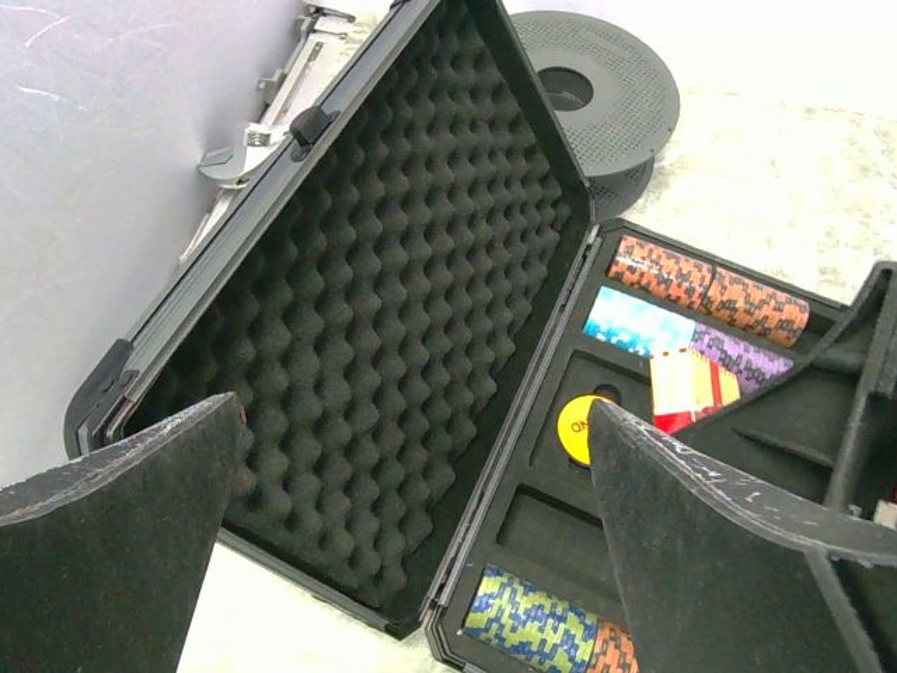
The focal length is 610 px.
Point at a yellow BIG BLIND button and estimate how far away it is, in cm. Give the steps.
Pixel: (572, 417)
Edge pixels: (569, 456), (585, 396)
Size in the image = sqrt((585 - 569)**2 + (456 - 396)**2) = 62 px
Real size ~ 4.3 cm
Depth = focal length * real size / size in the image = 610 * 4.3 / 62 = 42.3 cm
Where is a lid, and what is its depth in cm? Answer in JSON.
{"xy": [358, 307], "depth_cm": 31.9}
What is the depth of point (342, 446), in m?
0.32
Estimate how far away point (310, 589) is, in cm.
27.9
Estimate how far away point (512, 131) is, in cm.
41.2
